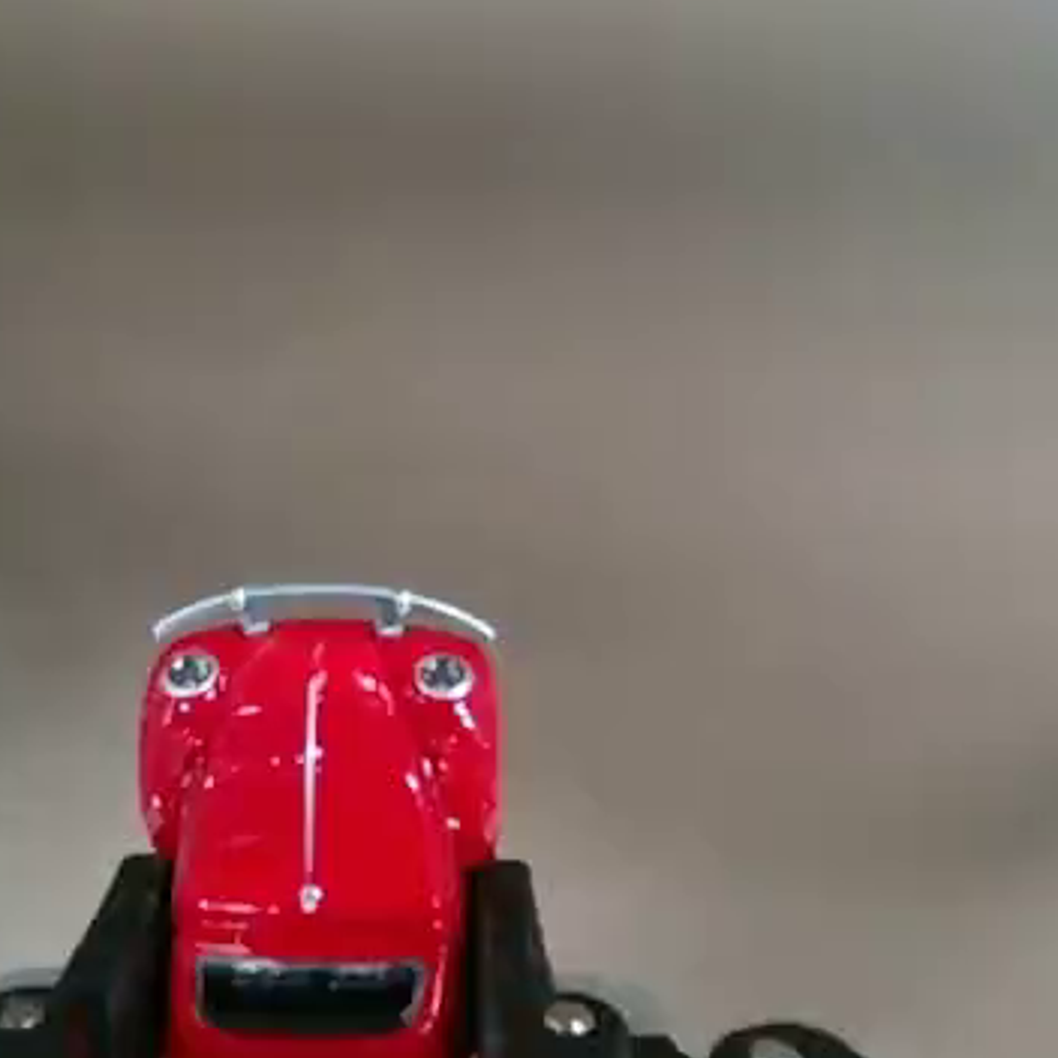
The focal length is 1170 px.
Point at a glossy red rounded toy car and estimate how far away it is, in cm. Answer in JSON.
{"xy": [314, 1005], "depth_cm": 12.6}
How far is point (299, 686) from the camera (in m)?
0.143
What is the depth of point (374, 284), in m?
0.390
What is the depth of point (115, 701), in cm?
42.3
